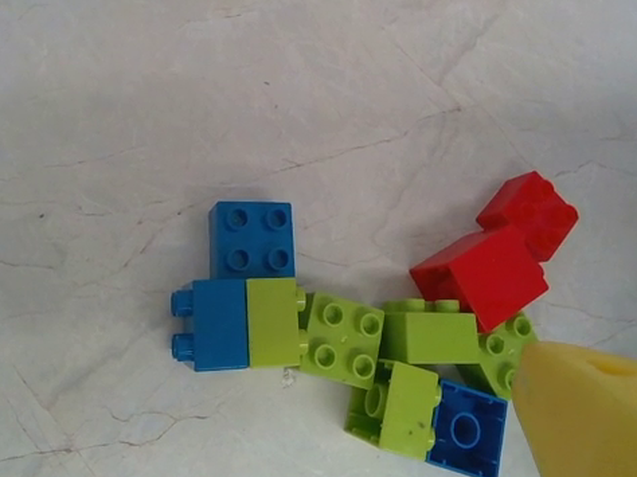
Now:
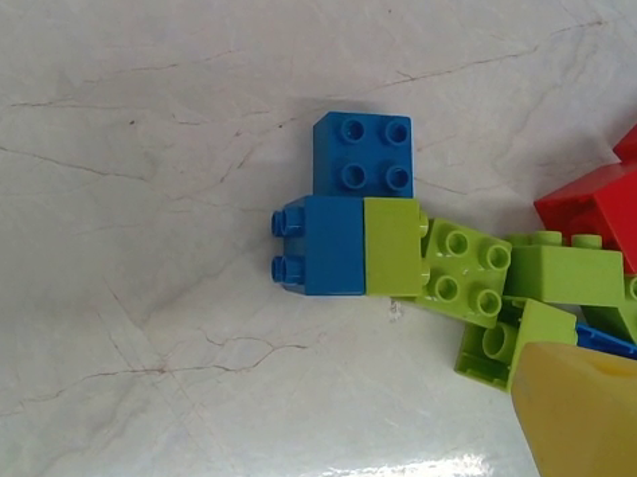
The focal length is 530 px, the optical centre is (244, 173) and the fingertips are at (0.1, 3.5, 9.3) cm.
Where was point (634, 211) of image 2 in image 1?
[484, 277]
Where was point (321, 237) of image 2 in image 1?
[208, 317]
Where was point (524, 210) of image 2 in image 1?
[401, 277]
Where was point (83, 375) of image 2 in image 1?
out of view
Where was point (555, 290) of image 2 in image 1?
[418, 352]
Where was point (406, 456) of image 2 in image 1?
out of view
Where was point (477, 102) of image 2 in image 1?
[356, 183]
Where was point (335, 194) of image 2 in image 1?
[222, 276]
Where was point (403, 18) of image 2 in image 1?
[288, 111]
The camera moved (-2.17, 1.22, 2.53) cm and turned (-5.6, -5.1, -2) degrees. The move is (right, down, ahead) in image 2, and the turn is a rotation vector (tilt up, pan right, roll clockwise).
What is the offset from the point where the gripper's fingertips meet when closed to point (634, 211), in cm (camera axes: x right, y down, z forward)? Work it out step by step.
In image 1: (484, 277)
Lens distortion: small
Corrected for the turn = (484, 277) rotated by (5.6, 5.1, 2) degrees = (536, 237)
Disparity in x = 536 - 634 = -98 px
Pixels from centre = 536 - 244 = 292 px
Depth = (focal length * move right - pixels from centre * move ahead) / disparity = (530 * (-2.17) - 292 * 2.53) / (-98) = (-1150.1 - 738.76) / (-98) = -1888.86 / (-98) = 19.3 cm
Right of the camera: about 14.4 cm
Down from the camera: about 1.4 cm
From the fingertips = (right, down, depth) - fingertips = (14.4, 1.4, 19.3) - (0.1, 3.5, 9.3) = (14.3, -2.1, 10.0) cm
Between the fingers? no
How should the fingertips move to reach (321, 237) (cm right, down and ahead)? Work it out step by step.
In image 1: (208, 317)
Lens distortion: small
Corrected for the turn = (208, 317) rotated by (5.6, 5.1, 2) degrees = (252, 262)
Disparity in x = 252 - 321 = -69 px
Pixels from centre = 252 - 244 = 8 px
Depth = (focal length * move right - pixels from centre * move ahead) / disparity = (530 * (-2.17) - 8 * 2.53) / (-69) = (-1150.1 - 20.24) / (-69) = -1170.34 / (-69) = 17.0 cm
Right of the camera = (x - centre x) * depth / focal length = (321 - 244) * 17.0 / 530 = 2.5 cm
Down from the camera = (y - centre y) * depth / focal length = (237 - 173) * 17.0 / 530 = 2.1 cm
From the fingertips = (right, down, depth) - fingertips = (2.5, 2.1, 17.0) - (0.1, 3.5, 9.3) = (2.4, -1.4, 7.7) cm
Between the fingers? no
